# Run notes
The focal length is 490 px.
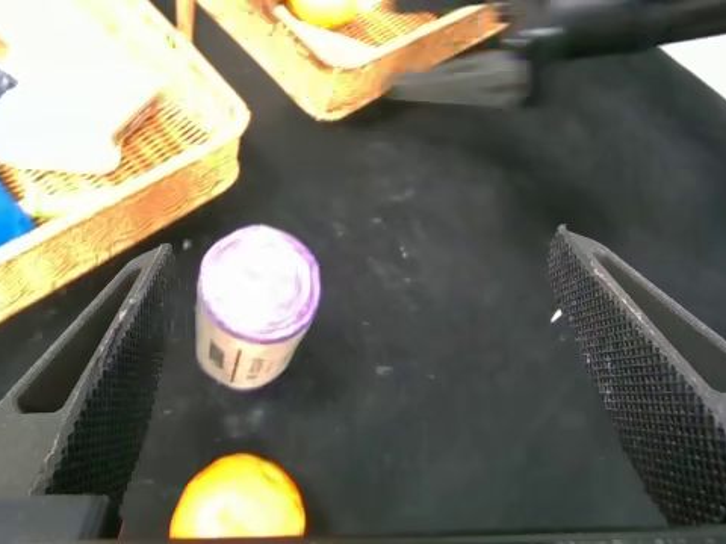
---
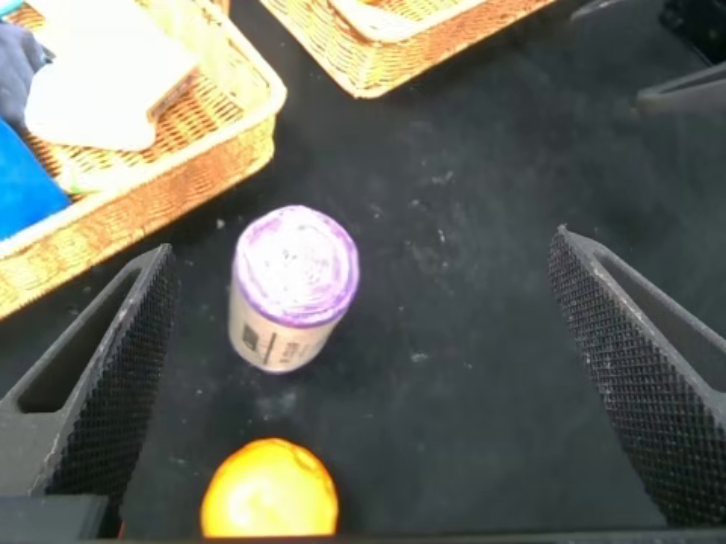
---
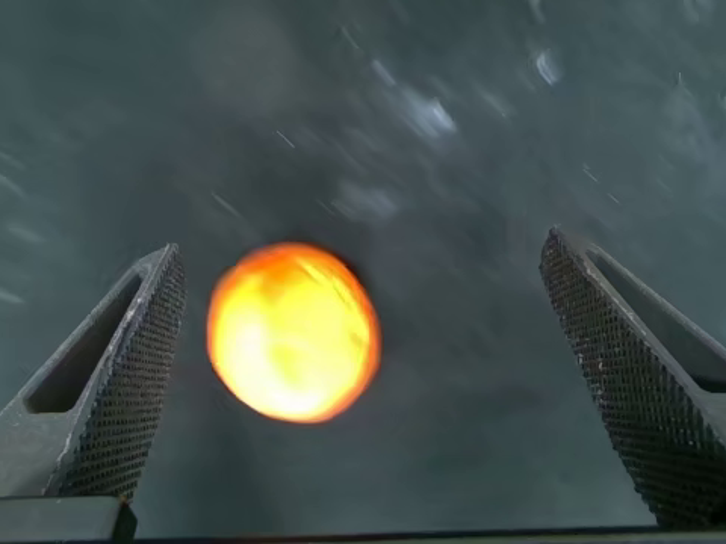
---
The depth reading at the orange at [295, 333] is 7.1 inches.
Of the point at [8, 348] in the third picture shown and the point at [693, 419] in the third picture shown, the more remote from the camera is the point at [8, 348] in the third picture shown.
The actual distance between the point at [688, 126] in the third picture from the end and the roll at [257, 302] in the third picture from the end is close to 25.0 inches.
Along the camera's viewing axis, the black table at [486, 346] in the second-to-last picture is 14.7 inches out.
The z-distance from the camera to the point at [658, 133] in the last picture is 10.0 inches.
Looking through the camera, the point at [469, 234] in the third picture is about 10.0 inches away.
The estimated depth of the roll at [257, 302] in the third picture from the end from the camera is 9.3 inches.
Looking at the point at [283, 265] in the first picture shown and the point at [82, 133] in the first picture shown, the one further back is the point at [82, 133] in the first picture shown.
